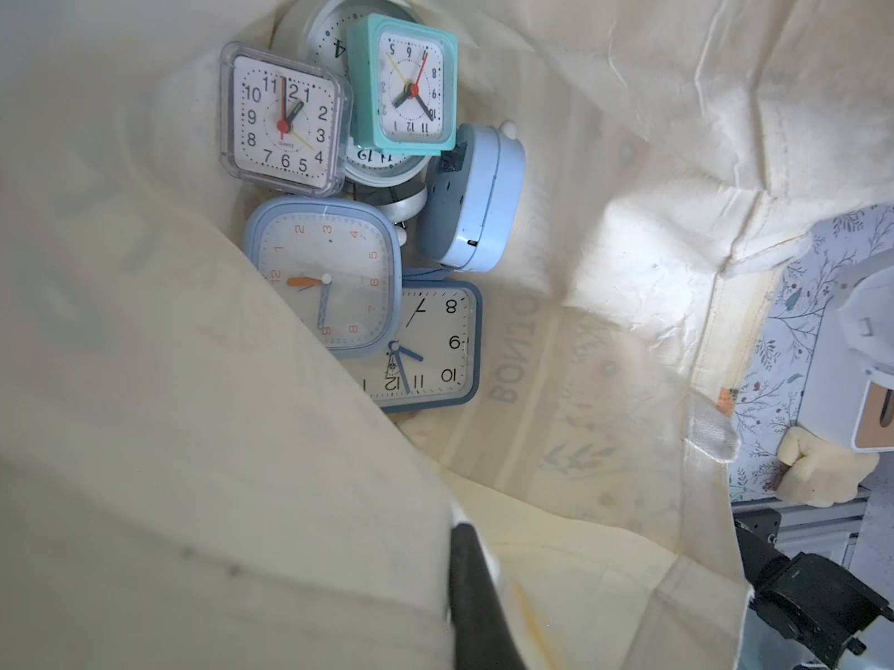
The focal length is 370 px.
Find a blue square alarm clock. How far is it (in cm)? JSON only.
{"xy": [404, 57], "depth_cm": 19.7}
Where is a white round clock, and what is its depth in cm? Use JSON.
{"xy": [311, 33], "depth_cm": 19.9}
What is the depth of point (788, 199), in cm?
14.1
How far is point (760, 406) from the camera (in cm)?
46.6
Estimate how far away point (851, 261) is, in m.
0.46
